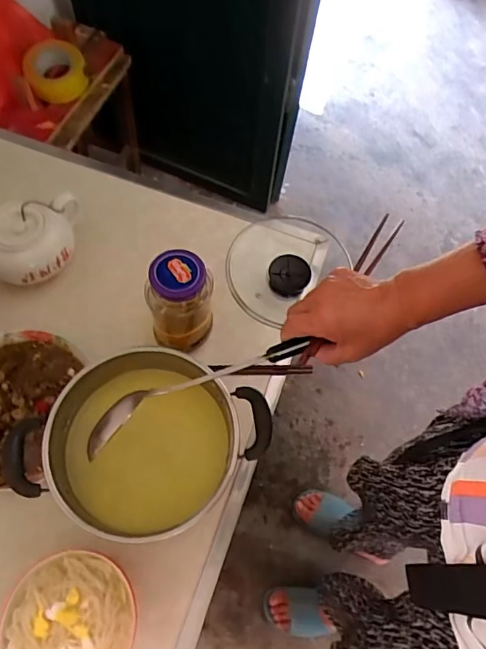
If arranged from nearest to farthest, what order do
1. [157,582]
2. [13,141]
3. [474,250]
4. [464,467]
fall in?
[464,467] → [474,250] → [157,582] → [13,141]

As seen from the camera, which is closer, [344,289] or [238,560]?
[344,289]

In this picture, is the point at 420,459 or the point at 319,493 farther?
the point at 319,493

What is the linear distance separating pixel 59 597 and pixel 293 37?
107.0 cm

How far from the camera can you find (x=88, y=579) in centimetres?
52.6

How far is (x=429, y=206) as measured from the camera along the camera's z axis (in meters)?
1.56

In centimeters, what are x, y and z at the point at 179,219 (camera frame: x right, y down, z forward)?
(-12.1, -20.0, 89.9)

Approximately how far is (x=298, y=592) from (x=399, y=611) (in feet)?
1.78

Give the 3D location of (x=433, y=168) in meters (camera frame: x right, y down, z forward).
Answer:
(0.668, -0.549, 1.651)

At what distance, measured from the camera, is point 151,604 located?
1.912 ft

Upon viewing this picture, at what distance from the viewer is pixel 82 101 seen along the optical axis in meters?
1.09

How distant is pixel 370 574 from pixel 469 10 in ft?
7.14

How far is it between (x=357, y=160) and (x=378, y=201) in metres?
0.21

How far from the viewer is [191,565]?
1.995ft

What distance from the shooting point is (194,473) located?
25.03 inches

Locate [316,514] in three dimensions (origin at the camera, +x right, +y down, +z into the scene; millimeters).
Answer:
(168, 434, 1076)

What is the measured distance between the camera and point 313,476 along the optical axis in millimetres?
1187

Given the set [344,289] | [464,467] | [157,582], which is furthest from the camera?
[157,582]

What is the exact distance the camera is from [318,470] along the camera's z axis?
1.19 metres

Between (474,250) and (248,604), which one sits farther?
(248,604)

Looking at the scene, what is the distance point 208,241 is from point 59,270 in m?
0.27

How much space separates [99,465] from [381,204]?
1313mm

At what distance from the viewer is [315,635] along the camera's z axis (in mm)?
1013
